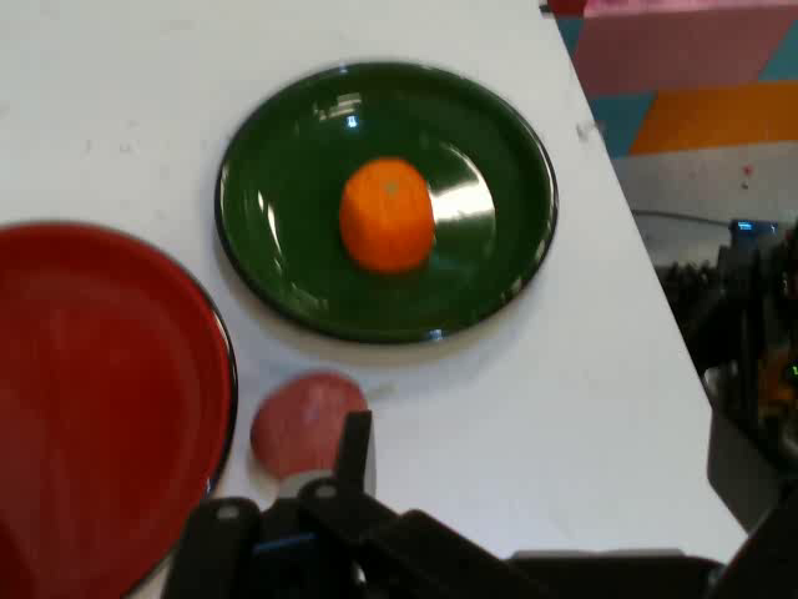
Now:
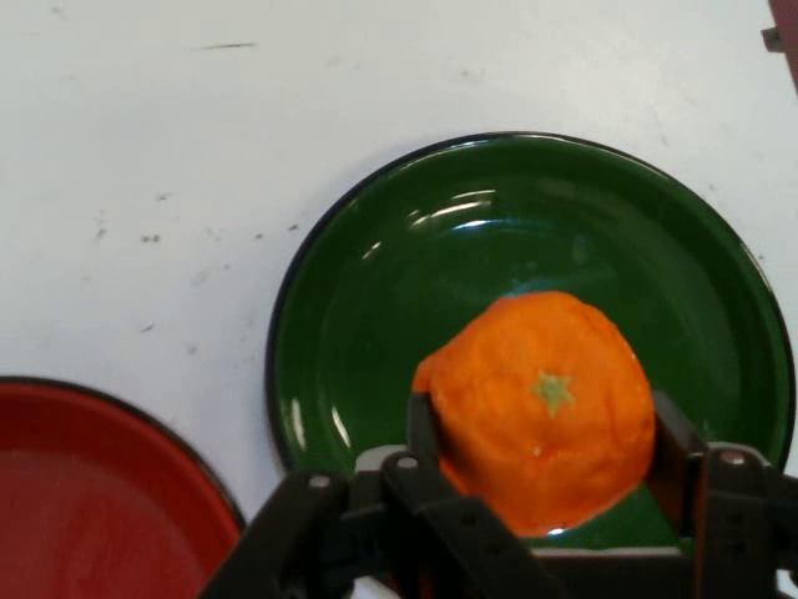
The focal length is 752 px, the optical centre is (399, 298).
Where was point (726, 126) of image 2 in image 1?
[517, 58]
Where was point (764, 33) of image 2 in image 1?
[540, 7]
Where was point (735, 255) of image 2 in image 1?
[518, 121]
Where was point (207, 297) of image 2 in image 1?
[169, 181]
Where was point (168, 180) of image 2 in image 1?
[135, 111]
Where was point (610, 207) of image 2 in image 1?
[442, 105]
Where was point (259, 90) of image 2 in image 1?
[196, 52]
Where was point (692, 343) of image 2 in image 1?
[499, 182]
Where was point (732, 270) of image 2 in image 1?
[518, 131]
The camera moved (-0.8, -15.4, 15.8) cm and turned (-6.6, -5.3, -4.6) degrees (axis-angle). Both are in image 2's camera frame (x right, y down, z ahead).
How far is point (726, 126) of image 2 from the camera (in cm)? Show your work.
Same point in image 1: (517, 58)
Lens distortion: small
Without the rotation = (517, 58) rotated by (6.6, 5.3, 4.6) degrees = (621, -34)
Parallax in y = -34 - 126 = -160 px
Pixels from centre = -34 - 298 = -332 px
Depth = (focal length * move down - pixels from centre * move ahead) / parallax = (752 * (-15.4) - (-332) * 15.8) / (-160) = (-11580.8 - (-5245.6)) / (-160) = -6335.2 / (-160) = 39.6 cm
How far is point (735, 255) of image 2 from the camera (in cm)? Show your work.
Same point in image 1: (518, 121)
Lens distortion: small
Without the rotation = (518, 121) rotated by (6.6, 5.3, 4.6) degrees = (614, 36)
Parallax in y = 36 - 255 = -219 px
Pixels from centre = 36 - 298 = -262 px
Depth = (focal length * move down - pixels from centre * move ahead) / parallax = (752 * (-15.4) - (-262) * 15.8) / (-219) = (-11580.8 - (-4139.6)) / (-219) = -7441.2 / (-219) = 34.0 cm
